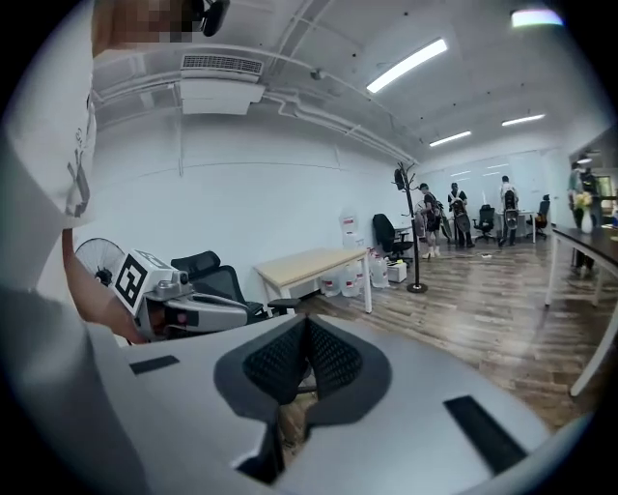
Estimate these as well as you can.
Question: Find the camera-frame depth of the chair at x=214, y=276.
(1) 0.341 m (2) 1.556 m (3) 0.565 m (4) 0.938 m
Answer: (4)

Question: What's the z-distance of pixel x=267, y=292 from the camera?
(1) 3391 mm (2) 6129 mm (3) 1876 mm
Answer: (3)

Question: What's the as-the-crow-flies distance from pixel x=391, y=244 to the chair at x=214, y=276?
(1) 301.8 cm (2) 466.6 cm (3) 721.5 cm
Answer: (1)

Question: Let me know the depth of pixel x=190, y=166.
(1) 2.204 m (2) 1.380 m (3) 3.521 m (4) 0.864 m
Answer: (2)

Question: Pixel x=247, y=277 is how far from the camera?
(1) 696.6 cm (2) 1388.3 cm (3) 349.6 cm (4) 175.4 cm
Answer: (4)

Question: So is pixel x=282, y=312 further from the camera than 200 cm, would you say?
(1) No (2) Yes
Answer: (1)

